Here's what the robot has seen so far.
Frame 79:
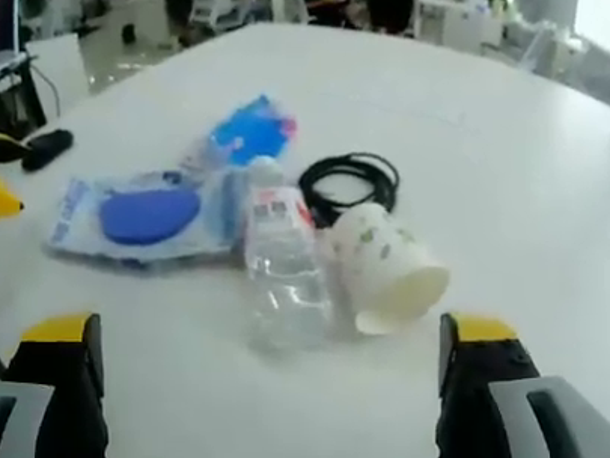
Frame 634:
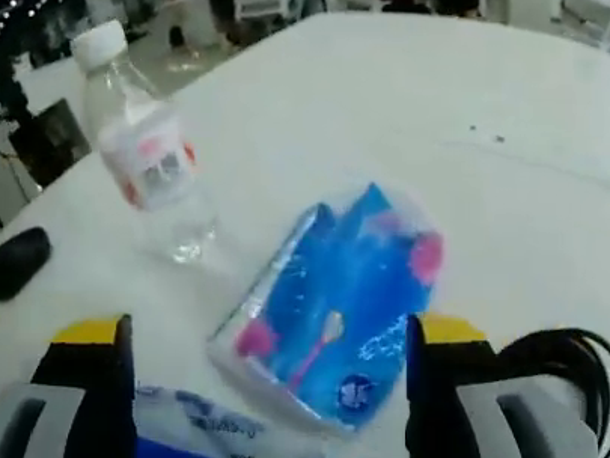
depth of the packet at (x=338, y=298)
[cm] I'd estimate 16.2 centimetres.
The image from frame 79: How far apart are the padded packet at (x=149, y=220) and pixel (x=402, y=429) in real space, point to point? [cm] That's roughly 27.1 centimetres.
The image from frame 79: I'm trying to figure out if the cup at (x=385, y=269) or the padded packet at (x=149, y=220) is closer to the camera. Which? The cup is the nearer one.
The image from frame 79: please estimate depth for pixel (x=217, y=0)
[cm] Depth: 221.3 centimetres.
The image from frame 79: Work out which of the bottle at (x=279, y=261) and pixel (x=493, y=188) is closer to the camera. The bottle at (x=279, y=261), I think.
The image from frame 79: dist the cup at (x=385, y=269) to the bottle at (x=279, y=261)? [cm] Somewhere around 6.9 centimetres.
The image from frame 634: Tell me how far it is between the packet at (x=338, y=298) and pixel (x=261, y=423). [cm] Roughly 7.6 centimetres in a straight line.
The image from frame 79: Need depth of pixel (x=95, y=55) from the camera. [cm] Maybe 329.4 centimetres.
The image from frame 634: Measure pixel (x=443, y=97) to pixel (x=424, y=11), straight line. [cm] About 204.4 centimetres apart.
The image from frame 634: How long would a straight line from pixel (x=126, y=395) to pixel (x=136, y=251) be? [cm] I'd say 19.6 centimetres.
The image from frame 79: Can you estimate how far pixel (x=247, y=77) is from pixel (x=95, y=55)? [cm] It comes to 444.1 centimetres.
